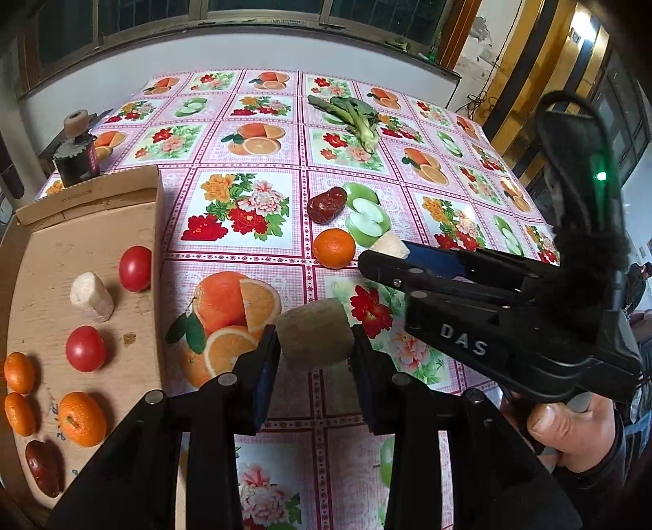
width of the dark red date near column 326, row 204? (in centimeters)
2.5 cm
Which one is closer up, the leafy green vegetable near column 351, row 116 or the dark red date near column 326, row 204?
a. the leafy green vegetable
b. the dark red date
b.
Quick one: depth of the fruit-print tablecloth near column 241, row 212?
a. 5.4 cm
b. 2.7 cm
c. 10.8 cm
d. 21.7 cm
d.
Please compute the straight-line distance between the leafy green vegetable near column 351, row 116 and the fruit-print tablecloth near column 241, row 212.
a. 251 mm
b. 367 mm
a.
